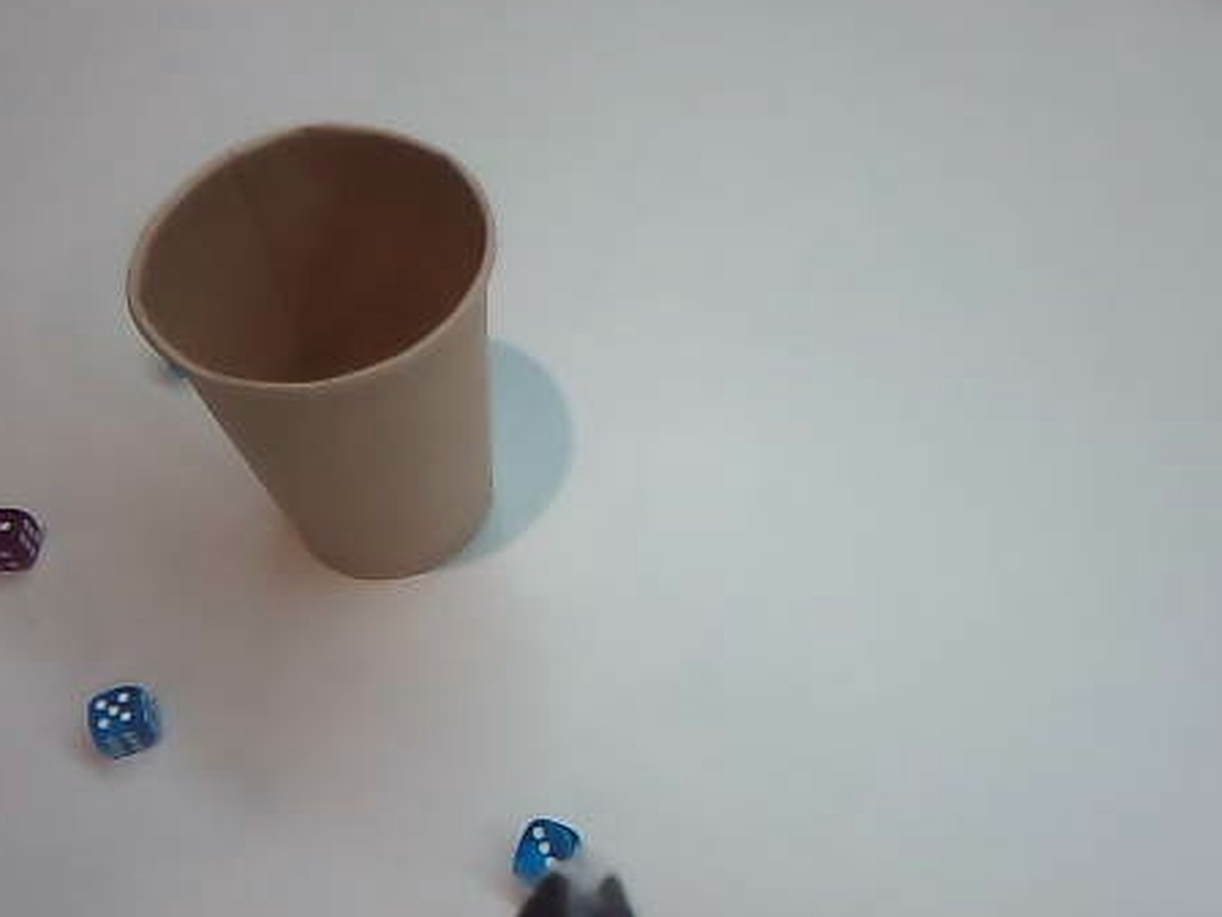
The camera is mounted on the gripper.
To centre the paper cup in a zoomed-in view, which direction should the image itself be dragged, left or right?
right

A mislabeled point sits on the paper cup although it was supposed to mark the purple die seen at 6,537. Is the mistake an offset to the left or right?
right

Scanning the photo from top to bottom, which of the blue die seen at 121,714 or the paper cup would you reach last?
the blue die

